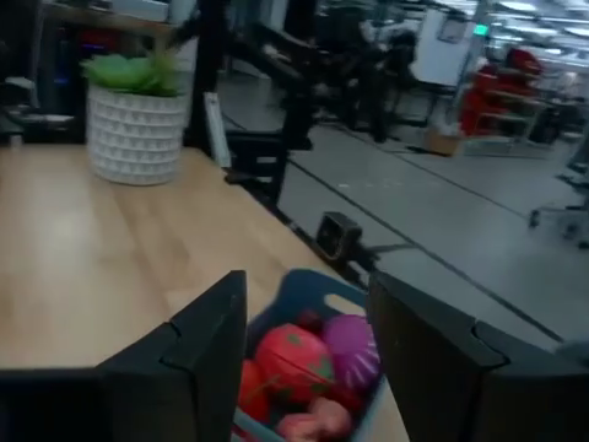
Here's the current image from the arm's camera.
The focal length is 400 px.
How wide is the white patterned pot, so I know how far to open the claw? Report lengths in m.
0.124
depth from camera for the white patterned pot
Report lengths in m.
0.519
